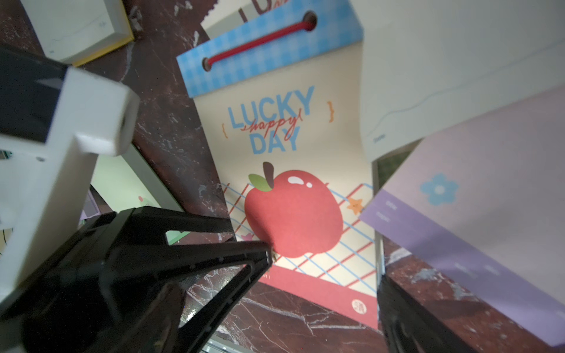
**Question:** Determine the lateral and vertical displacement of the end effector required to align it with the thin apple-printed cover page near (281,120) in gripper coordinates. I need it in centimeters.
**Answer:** Aligning the claw with the thin apple-printed cover page near (281,120) in the tool frame takes 0.1 centimetres right and 6.6 centimetres up.

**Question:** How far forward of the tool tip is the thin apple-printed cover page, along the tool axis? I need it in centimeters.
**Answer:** The approach-axis offset between the TCP and the thin apple-printed cover page is 3.5 centimetres.

